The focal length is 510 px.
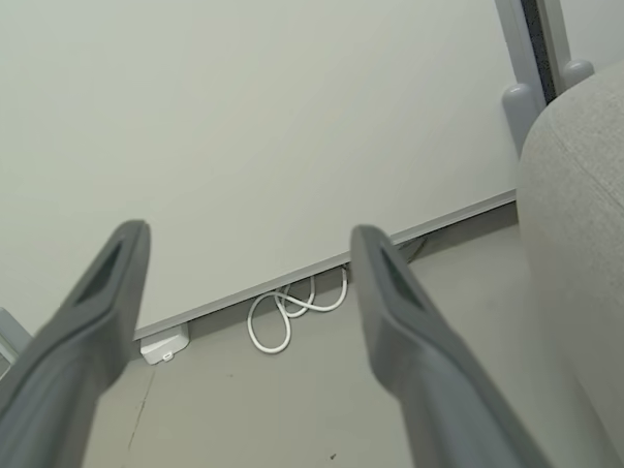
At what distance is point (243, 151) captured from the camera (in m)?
0.745

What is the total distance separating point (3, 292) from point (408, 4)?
2.713 ft

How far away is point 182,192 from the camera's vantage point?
77.8cm

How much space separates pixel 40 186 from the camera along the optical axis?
757mm

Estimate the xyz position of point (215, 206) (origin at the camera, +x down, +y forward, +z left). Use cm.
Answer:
(-4.4, 79.4, 15.5)

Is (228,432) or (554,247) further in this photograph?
(228,432)

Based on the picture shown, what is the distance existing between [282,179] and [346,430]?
365 mm

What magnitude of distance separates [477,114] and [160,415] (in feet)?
2.263

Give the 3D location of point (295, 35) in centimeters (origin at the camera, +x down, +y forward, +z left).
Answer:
(-26.1, 65.8, 2.2)

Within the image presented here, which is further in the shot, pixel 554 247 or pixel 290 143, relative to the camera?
pixel 290 143

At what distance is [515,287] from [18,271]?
812 millimetres

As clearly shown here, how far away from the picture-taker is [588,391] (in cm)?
44.4

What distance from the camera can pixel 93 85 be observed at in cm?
67.5

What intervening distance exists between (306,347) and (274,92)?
0.407 meters

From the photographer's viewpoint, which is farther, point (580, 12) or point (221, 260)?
point (221, 260)

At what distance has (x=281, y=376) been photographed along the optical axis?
809 mm

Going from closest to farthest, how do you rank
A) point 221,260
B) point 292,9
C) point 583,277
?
1. point 583,277
2. point 292,9
3. point 221,260

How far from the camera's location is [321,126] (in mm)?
730

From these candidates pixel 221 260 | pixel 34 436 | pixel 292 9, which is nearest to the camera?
pixel 34 436

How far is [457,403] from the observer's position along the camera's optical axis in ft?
0.230

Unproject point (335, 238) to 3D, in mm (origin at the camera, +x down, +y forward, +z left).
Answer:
(6, 838, -35)

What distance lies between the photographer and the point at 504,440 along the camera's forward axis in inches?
2.60
